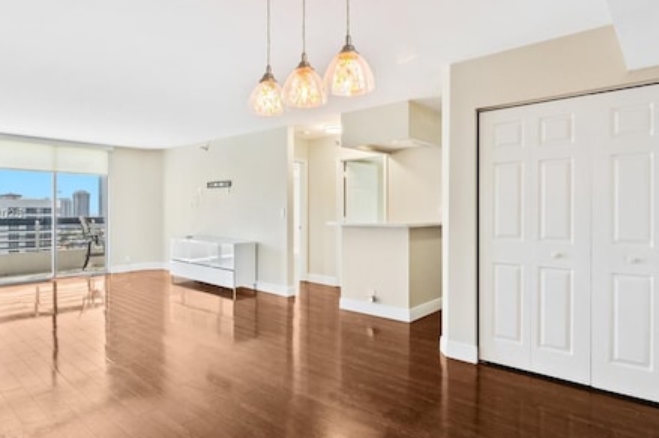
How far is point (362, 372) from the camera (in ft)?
10.7

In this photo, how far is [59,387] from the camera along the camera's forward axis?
284 centimetres

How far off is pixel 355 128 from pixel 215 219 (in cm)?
349

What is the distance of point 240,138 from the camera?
676cm

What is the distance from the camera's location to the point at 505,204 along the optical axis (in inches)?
133

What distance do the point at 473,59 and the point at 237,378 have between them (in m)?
3.27

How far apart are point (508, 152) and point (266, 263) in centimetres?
412

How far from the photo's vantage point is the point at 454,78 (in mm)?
3560

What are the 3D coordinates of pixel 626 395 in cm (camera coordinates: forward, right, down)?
(292, 208, 124)

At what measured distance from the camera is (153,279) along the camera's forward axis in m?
7.36

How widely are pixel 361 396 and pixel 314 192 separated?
4.79 meters

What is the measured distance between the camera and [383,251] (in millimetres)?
4977

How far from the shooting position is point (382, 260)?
4993mm

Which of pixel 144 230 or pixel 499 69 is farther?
pixel 144 230

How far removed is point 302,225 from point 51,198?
474cm

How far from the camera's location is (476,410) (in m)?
2.68

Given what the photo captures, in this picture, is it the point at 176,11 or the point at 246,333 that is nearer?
the point at 176,11

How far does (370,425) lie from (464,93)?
2748 mm

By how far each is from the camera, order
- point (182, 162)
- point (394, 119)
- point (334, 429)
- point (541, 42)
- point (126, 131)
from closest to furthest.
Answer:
point (334, 429), point (541, 42), point (394, 119), point (126, 131), point (182, 162)

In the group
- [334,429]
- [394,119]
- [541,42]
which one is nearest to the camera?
[334,429]

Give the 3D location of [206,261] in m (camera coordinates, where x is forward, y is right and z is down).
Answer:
(6.51, -2.06, 0.71)

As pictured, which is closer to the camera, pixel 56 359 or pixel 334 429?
pixel 334 429

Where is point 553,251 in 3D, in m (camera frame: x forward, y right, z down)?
(3.19, 1.73, 0.25)
